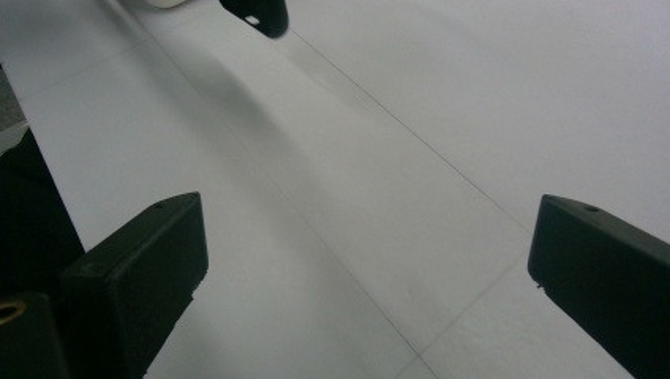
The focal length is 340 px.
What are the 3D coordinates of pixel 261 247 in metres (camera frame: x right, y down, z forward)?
(-0.041, 0.033, 0.194)

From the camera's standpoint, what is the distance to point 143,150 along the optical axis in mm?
229

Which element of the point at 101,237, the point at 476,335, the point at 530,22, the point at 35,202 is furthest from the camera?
the point at 530,22

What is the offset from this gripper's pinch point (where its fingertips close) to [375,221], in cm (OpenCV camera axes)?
(1.5, 1.2, 8.7)

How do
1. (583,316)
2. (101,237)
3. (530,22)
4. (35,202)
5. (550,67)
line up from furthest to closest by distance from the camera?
(530,22) → (550,67) → (35,202) → (101,237) → (583,316)

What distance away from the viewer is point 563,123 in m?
0.23

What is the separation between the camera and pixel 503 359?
16.3 centimetres

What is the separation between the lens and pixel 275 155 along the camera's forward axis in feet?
0.73

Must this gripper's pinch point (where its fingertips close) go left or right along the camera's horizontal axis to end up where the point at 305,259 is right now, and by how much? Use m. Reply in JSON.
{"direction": "left", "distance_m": 0.025}

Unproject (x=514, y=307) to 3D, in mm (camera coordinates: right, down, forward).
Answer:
(92, 60, 174)

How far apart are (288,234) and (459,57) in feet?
0.61

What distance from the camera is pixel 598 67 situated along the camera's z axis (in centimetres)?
25.1

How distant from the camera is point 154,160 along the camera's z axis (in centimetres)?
22.5

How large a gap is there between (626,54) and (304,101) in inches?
9.58

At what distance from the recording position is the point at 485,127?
8.98 inches

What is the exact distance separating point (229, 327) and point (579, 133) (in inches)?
9.60

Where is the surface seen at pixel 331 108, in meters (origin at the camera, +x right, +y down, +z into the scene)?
(-0.002, -0.057, 0.240)

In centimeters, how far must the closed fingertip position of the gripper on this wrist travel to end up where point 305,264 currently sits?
8.8

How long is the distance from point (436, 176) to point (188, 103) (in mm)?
180

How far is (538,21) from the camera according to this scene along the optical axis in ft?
0.91

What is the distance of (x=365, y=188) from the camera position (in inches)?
8.25

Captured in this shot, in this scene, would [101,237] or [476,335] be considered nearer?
[476,335]

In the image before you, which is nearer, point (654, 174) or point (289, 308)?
point (289, 308)

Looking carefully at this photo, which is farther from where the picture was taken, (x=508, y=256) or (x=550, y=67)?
(x=550, y=67)

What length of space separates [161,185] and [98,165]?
50 mm

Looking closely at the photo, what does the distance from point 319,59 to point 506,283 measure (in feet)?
0.66

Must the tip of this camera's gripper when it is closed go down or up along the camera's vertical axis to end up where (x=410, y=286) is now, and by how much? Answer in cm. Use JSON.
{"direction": "down", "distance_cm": 4.5}
